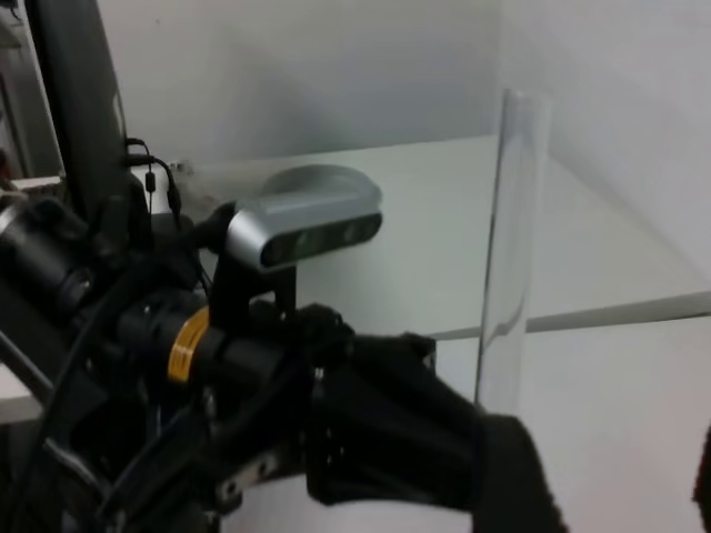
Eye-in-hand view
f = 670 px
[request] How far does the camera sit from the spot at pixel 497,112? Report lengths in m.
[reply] 1.34
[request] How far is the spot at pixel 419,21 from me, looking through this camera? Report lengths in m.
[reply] 1.23
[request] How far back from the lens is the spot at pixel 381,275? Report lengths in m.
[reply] 0.83
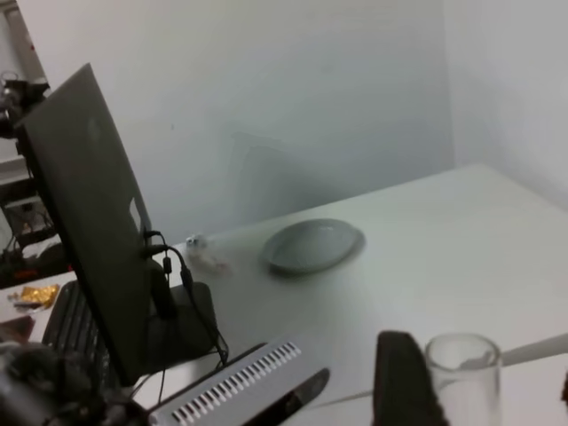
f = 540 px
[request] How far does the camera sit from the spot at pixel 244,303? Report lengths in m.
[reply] 0.83
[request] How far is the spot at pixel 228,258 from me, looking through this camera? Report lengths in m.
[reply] 0.96
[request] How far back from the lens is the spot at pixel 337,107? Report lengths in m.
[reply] 1.17
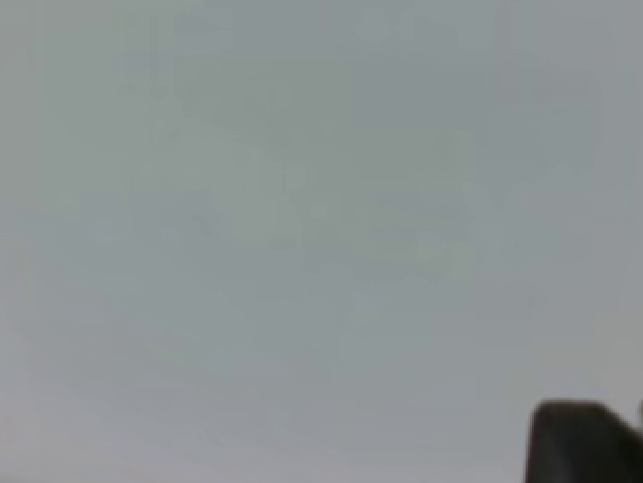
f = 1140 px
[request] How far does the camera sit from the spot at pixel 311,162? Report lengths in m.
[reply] 0.38
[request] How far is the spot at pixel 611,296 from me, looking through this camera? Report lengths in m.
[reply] 0.36
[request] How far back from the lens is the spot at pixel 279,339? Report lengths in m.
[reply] 0.40
